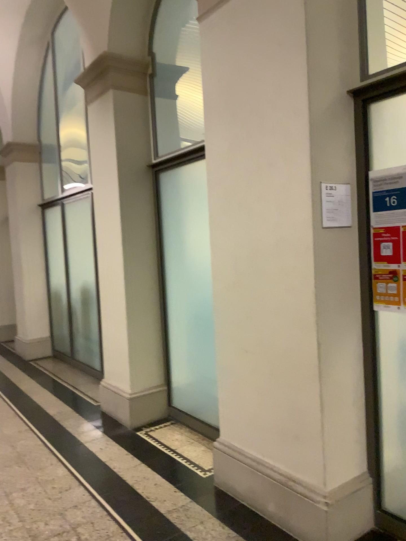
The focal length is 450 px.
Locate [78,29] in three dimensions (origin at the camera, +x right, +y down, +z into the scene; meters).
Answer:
(-1.07, -2.03, 3.89)

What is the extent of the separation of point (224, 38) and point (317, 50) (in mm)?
659

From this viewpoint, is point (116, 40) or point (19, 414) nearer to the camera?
point (116, 40)

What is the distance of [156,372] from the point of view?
3.92 metres

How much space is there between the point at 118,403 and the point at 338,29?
3198 mm

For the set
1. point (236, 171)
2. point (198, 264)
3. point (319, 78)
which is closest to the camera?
point (319, 78)

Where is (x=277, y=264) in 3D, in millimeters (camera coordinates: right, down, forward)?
(382, -2, 2299)

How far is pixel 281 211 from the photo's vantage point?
88.4 inches

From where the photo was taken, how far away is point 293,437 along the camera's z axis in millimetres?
2266

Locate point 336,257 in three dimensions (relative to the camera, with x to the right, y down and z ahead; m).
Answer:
(0.64, -0.03, 2.16)

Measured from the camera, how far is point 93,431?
144 inches

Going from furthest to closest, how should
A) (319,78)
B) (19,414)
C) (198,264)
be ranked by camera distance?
(19,414)
(198,264)
(319,78)

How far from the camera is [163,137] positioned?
156 inches

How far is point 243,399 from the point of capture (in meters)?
2.59

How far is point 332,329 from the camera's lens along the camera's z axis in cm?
215

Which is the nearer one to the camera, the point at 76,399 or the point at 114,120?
the point at 114,120

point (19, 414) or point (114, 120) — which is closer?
point (114, 120)

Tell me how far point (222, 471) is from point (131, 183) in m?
2.36

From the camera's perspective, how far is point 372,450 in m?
2.27

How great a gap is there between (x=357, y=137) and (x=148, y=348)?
2465 millimetres

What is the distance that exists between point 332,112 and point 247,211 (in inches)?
25.5

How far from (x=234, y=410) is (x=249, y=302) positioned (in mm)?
675

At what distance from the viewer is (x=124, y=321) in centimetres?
381
